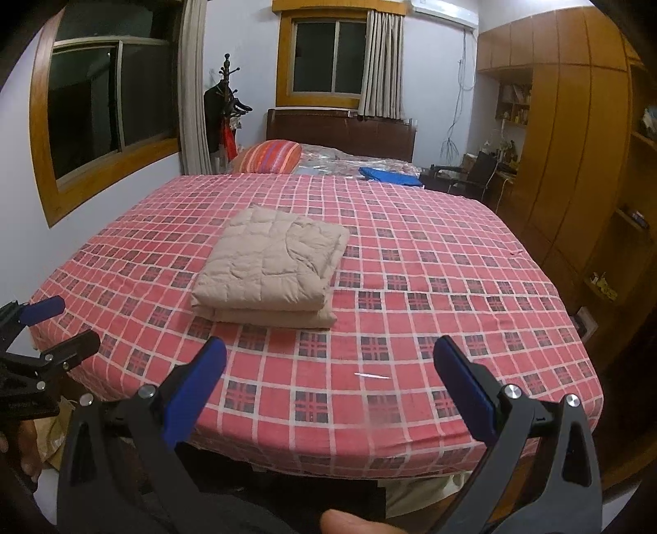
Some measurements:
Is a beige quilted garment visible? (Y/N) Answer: Y
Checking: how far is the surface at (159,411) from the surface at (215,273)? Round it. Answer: 34 cm
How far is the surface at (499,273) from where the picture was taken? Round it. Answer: 57 cm
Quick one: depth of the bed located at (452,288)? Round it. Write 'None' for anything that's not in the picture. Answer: 51 cm
